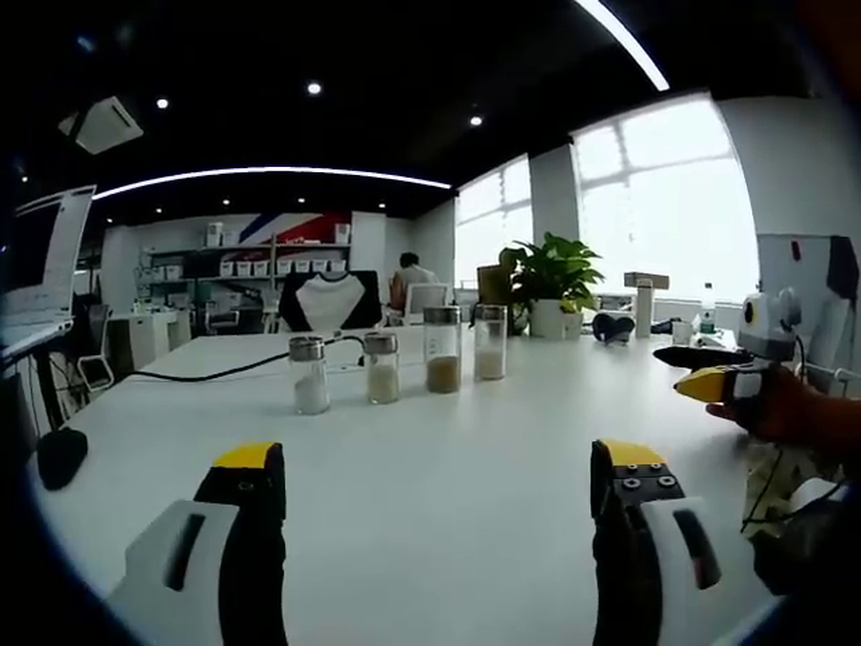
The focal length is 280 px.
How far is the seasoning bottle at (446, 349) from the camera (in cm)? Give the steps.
Actual span ≈ 5.1 cm
Opposite edges: (424, 349), (460, 349)
Apparent span = 460 - 424 = 36 px
Depth = focal length * actual span / apparent span = 280 * 5.1 / 36 = 39.7 cm
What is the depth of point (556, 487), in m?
0.173
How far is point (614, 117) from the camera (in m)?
1.727
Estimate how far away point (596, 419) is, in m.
0.284
